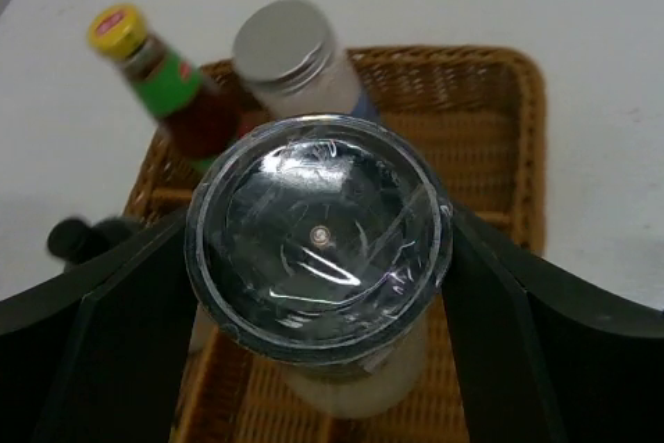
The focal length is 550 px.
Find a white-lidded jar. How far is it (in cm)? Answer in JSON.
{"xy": [291, 63], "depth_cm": 29.2}
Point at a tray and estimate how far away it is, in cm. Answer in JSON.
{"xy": [467, 104], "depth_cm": 40.9}
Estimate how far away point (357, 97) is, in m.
0.339
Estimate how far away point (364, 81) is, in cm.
41.9
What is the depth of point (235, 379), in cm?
35.3
